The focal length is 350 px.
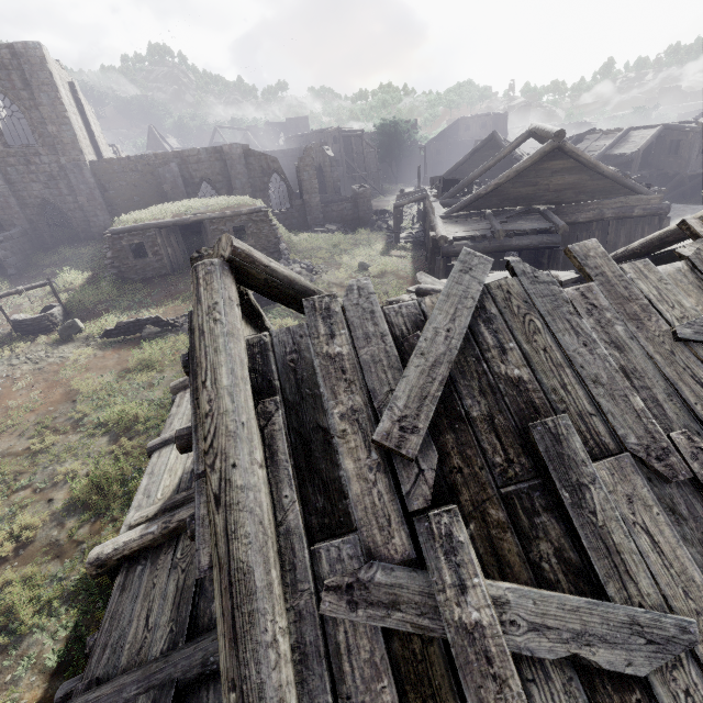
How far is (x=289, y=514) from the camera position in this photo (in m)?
2.77

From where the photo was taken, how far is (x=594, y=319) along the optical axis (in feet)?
12.0

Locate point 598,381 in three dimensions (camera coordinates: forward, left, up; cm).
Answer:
(330, -231, -28)

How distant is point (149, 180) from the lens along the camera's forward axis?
24.7 metres

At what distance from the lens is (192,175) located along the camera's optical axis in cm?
2556

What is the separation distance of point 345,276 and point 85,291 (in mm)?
12999

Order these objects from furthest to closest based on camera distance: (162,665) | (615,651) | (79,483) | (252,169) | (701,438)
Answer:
(252,169)
(79,483)
(162,665)
(701,438)
(615,651)

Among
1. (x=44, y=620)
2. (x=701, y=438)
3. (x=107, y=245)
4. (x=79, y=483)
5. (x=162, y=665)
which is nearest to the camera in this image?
(x=701, y=438)

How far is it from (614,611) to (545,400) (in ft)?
5.16

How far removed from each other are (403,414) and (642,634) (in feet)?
7.02

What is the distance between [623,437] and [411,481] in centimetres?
192

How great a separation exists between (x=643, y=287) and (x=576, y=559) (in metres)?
2.97

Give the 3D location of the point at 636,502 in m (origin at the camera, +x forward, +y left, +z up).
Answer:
(2.79, -2.27, -1.20)

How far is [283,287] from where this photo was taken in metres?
4.27

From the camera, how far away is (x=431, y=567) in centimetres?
254

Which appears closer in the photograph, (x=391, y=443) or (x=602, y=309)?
(x=391, y=443)

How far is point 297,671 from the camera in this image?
232cm

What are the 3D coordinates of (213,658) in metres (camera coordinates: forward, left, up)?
(3.33, 1.31, -2.91)

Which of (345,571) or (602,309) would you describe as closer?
(345,571)

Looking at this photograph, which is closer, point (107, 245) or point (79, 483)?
point (79, 483)

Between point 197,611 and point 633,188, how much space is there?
19.4 meters

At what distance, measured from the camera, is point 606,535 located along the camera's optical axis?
2654 mm

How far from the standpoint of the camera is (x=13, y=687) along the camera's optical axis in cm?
591
